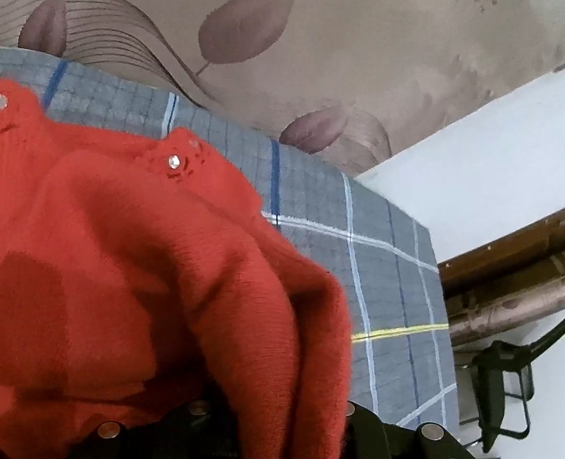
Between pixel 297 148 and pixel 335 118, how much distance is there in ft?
0.19

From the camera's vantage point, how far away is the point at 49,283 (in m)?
0.09

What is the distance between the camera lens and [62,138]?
0.13 metres

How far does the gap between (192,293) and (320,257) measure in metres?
0.20

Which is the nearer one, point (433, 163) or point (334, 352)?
point (334, 352)

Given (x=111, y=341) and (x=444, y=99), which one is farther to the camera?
(x=444, y=99)

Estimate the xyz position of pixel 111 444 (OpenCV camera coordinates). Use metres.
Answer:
(-0.045, 0.054, 0.052)

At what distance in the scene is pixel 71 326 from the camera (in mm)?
93

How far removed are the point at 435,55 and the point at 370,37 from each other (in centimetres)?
6.8

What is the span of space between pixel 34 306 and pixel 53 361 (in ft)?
0.08

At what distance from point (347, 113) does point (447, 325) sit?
41.2 centimetres

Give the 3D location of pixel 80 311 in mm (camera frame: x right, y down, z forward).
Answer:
(-84, 31, 98)

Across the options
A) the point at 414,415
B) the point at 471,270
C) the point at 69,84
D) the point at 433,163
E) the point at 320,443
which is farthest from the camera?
the point at 471,270

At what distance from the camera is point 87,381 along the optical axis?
9.0 centimetres

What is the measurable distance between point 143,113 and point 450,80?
10.91 inches

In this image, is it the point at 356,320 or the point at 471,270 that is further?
the point at 471,270

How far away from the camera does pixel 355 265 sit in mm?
311

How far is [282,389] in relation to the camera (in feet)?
0.23

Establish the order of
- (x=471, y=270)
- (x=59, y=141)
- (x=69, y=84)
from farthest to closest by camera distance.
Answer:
(x=471, y=270)
(x=69, y=84)
(x=59, y=141)

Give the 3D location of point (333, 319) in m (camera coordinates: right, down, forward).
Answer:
(0.015, 0.026, 0.085)

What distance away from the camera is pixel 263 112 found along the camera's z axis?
27.0cm

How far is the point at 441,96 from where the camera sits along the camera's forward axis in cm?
25.1

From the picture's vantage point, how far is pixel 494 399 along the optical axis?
0.87 meters
